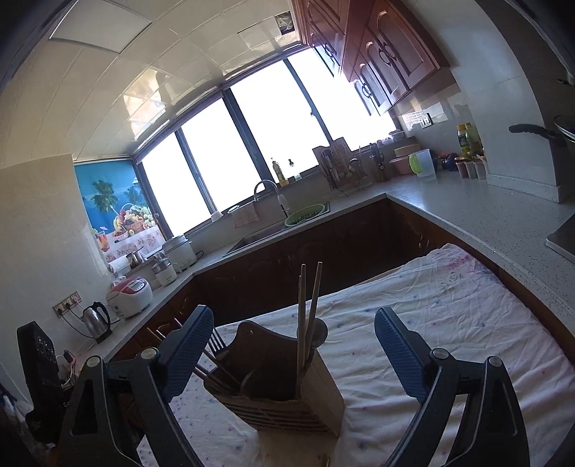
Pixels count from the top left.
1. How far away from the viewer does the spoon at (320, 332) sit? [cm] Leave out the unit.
23.2
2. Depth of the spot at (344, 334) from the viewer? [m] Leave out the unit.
0.406
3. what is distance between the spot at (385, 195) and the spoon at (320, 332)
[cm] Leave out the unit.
111.3
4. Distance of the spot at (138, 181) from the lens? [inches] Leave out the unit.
79.0
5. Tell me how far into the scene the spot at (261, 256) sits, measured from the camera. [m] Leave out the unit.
1.393
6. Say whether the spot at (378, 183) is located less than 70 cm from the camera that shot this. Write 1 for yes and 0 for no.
0
